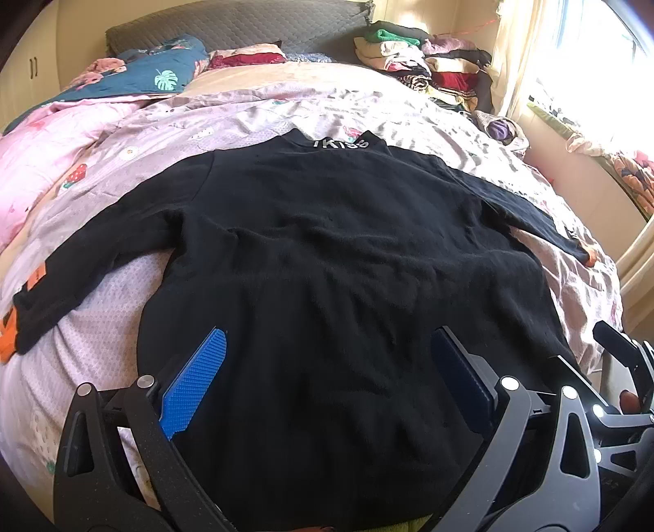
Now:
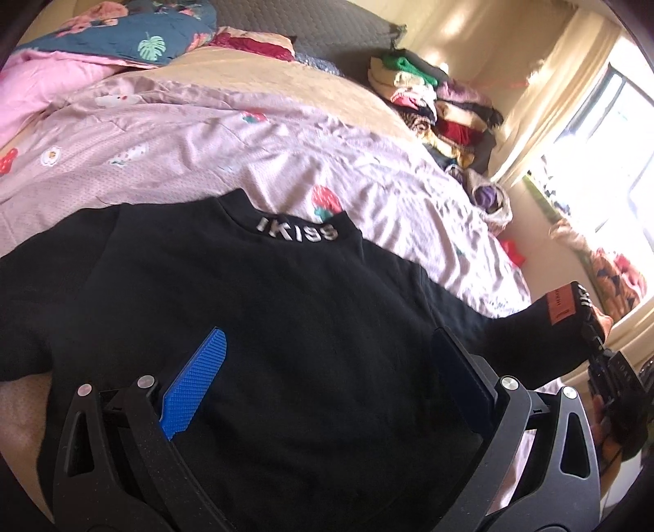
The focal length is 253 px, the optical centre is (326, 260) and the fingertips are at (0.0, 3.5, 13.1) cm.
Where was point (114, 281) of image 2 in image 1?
[225, 180]
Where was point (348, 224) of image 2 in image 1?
[374, 137]
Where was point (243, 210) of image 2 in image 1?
[301, 140]
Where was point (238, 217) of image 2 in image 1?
[299, 143]
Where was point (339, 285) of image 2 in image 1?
[378, 163]
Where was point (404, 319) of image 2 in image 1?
[433, 180]
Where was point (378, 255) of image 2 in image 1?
[402, 152]
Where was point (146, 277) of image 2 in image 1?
[249, 175]
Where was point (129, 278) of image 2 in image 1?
[236, 177]
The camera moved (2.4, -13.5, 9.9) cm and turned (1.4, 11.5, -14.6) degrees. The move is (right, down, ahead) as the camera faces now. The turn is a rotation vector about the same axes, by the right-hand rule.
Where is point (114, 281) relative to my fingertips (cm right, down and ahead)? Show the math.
Match in image 1: (225, 180)
Lens distortion: too large to triangulate
Estimated depth ≈ 14.4 cm
Right of the camera ≈ -16.5 cm
Down from the camera ≈ 1.6 cm
From the fingertips = (right, down, depth) - fingertips = (-16.5, 1.6, 14.4) - (0.0, 3.5, 13.1) = (-16.5, -1.9, 1.3) cm
Between the fingers? no
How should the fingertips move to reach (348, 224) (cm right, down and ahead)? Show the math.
Match in image 1: (374, 137)
Lens distortion: too large to triangulate
Estimated depth ≈ 29.9 cm
Right of the camera = (x - centre x) × depth / focal length = (348 - 326) × 29.9 / 253 = 2.6 cm
Down from the camera = (y - centre y) × depth / focal length = (224 - 260) × 29.9 / 253 = -4.3 cm
From the fingertips = (right, down, depth) - fingertips = (2.6, -4.3, 29.9) - (0.0, 3.5, 13.1) = (2.6, -7.8, 16.8) cm
Between the fingers? no
